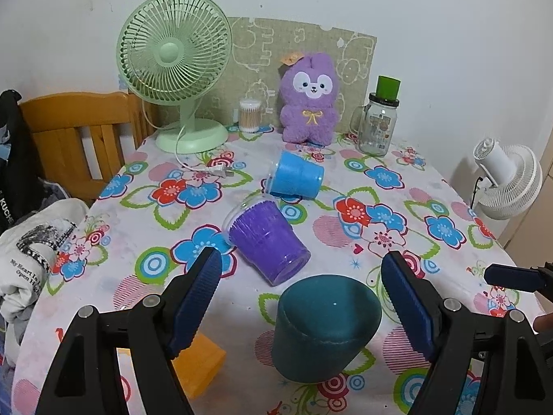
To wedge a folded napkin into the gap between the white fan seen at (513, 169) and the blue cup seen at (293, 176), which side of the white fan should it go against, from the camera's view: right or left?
left
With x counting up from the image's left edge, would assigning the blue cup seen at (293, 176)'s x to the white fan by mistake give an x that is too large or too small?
too small
